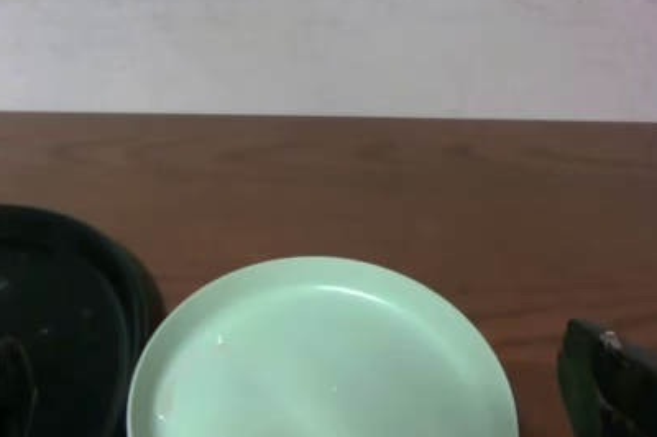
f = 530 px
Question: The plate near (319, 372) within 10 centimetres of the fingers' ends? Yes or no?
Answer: no

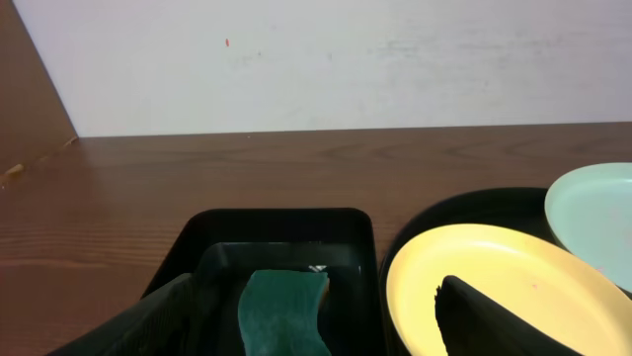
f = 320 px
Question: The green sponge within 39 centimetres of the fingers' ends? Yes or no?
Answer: yes

